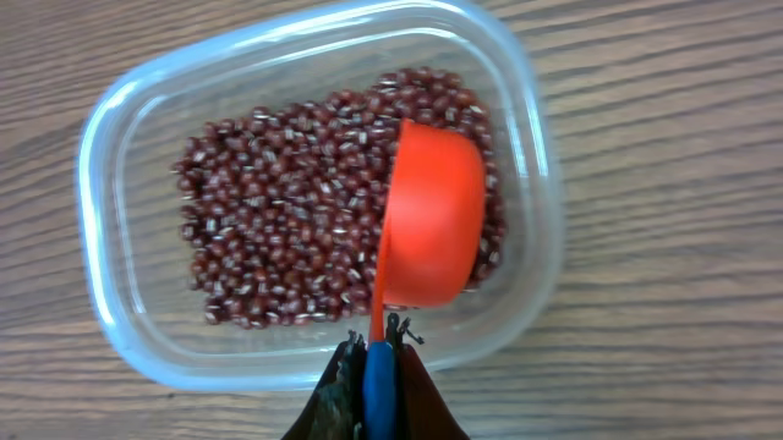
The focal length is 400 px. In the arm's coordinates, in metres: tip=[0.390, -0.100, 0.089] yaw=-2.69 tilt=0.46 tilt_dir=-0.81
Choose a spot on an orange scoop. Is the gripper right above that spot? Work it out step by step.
Orange scoop: pixel (409, 285)
Spot straight below the gripper: (418, 293)
Error right in the image ≈ 0.003 m
Error up in the image ≈ 0.014 m
Image right, in the arm's axes = (cos(yaw), sin(yaw)) = (cos(-2.69), sin(-2.69)) = (-0.900, -0.436)
Image up, in the arm's axes = (-sin(yaw), cos(yaw)) = (0.436, -0.900)
Move = error right · image right + error up · image up = 0.003 · (-0.900, -0.436) + 0.014 · (0.436, -0.900) = (0.003, -0.014) m
New position = tip + move = (0.390, -0.100) + (0.003, -0.014) = (0.393, -0.114) m
Distance to move = √(0.003² + (-0.014)²) = 0.014 m
Lined up (within 0.02 m)? 0.014 < 0.02, so yes
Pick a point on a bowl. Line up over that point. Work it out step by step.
Bowl: pixel (286, 352)
Spot straight below the gripper: (418, 293)
Error right in the image ≈ -0.067 m
Error up in the image ≈ -0.033 m
Image right, in the arm's axes = (cos(yaw), sin(yaw)) = (cos(-2.69), sin(-2.69)) = (-0.900, -0.436)
Image up, in the arm's axes = (-sin(yaw), cos(yaw)) = (0.436, -0.900)
Move = error right · image right + error up · image up = -0.067 · (-0.900, -0.436) + (-0.033) · (0.436, -0.900) = (0.046, 0.059) m
New position = tip + move = (0.390, -0.100) + (0.046, 0.059) = (0.436, -0.041) m
Distance to move = √(0.046² + 0.059²) = 0.075 m
Lined up already (within 0.02 m)? 0.075 ≥ 0.02, so no
